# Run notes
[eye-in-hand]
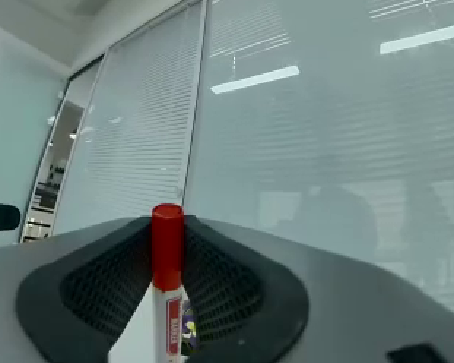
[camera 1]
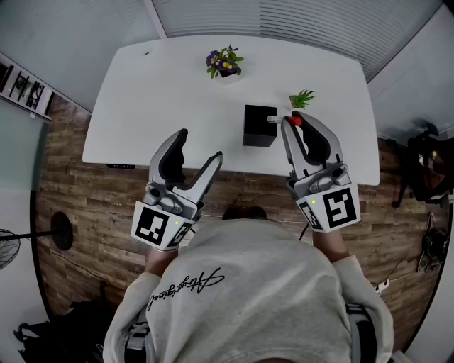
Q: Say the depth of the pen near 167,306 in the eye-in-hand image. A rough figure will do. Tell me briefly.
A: Around 11 centimeters.
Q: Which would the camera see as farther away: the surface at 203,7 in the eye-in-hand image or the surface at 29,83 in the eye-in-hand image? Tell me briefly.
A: The surface at 29,83 in the eye-in-hand image is deeper.
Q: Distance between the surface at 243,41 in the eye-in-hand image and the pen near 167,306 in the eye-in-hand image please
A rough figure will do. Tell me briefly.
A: Estimated: 94 centimeters.
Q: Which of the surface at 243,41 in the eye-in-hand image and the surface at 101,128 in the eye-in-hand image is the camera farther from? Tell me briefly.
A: The surface at 101,128 in the eye-in-hand image.
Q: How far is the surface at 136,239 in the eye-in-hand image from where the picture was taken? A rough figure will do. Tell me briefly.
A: I'd estimate 10 centimeters.
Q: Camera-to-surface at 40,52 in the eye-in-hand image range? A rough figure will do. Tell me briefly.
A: Depth: 155 centimeters.
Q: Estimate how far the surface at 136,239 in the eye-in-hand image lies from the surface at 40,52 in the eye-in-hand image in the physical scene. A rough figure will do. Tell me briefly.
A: About 279 centimeters, straight-line.
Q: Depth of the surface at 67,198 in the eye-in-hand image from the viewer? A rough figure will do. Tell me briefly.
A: Roughly 123 centimeters.
